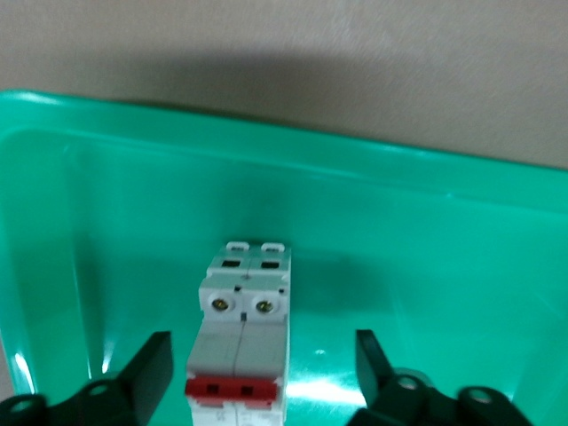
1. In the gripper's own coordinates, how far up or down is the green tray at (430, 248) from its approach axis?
Up 4.1 centimetres.
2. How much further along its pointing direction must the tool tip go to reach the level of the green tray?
1.1 centimetres.
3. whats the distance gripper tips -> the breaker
3.9 centimetres.
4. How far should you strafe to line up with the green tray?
Right 8.3 centimetres.
